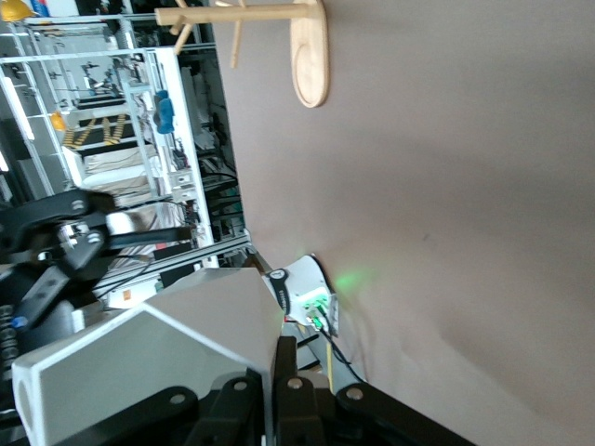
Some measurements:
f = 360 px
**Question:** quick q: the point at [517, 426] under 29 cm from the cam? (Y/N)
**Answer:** N

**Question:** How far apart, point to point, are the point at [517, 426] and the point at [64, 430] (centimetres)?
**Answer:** approx. 60.7 cm

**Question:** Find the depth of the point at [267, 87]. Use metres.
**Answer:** approx. 1.068 m

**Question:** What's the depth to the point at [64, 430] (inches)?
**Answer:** approx. 5.6 in

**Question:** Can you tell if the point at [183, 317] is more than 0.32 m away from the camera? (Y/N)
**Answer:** N

